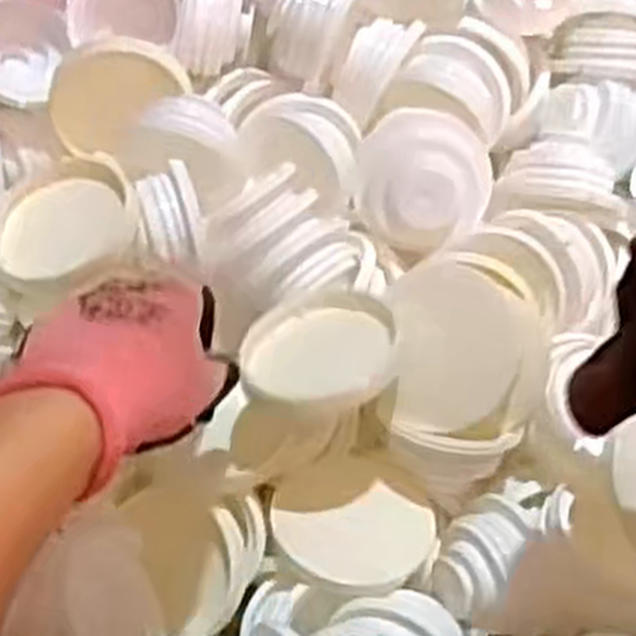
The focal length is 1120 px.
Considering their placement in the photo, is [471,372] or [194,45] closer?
[471,372]

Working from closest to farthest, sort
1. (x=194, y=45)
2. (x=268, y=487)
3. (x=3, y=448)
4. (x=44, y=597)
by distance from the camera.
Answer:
(x=3, y=448)
(x=44, y=597)
(x=268, y=487)
(x=194, y=45)

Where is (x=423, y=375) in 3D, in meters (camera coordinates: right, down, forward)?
(0.052, 0.028, 0.557)

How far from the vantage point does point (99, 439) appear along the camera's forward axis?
0.404m

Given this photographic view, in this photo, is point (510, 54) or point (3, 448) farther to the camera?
point (510, 54)

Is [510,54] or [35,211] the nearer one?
[35,211]

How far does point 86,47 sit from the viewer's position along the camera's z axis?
63.2cm

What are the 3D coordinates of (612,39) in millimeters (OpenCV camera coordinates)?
(174, -164, 668)

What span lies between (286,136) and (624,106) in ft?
0.640

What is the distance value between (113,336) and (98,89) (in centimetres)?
24.4

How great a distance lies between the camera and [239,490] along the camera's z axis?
571 mm

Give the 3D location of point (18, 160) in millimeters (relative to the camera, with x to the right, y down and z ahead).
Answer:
(-177, -93, 656)

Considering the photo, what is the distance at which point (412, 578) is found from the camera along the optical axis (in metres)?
0.574

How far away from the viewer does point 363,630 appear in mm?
517

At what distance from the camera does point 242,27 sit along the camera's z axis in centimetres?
64.4

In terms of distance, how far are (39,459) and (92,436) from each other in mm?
23

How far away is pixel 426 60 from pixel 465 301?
0.154 meters

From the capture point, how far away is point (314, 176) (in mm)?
615

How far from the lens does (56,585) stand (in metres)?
0.515

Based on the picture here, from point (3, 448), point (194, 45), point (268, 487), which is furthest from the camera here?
point (194, 45)

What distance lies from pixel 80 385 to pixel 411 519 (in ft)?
0.722

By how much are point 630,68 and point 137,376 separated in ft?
1.266

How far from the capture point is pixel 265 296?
588 millimetres
